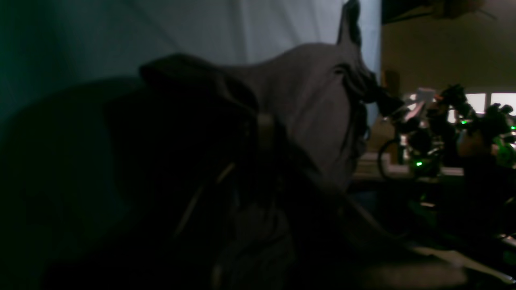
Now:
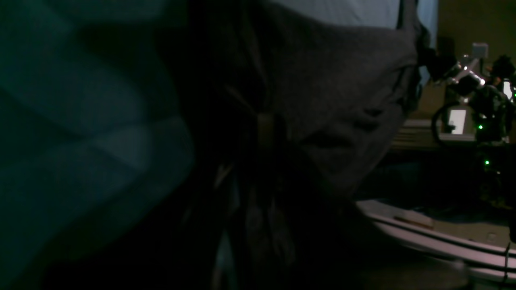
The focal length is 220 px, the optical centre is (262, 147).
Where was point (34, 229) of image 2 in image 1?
out of view
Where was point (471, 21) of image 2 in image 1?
[414, 55]
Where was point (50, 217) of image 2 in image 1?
out of view
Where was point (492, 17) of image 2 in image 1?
[430, 51]
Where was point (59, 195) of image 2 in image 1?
out of view
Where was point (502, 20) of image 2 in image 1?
[439, 54]
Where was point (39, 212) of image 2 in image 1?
out of view
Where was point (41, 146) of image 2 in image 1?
out of view
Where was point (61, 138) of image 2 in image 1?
out of view
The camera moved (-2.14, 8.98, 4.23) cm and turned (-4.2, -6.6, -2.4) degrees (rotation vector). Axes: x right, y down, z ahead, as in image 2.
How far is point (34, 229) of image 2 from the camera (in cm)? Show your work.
Same point in image 1: out of view, so can't triangulate
Depth by eye ≈ 7.0 cm
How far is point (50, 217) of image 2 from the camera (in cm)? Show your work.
Same point in image 1: out of view, so can't triangulate
Depth by eye ≈ 7.3 cm
